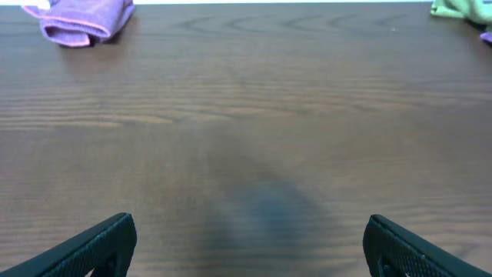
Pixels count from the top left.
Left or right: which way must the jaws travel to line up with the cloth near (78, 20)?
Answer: left
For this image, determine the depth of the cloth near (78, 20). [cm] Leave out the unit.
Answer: 37.9
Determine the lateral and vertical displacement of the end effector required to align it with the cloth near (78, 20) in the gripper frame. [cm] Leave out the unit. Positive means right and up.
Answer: -26.1, 6.9
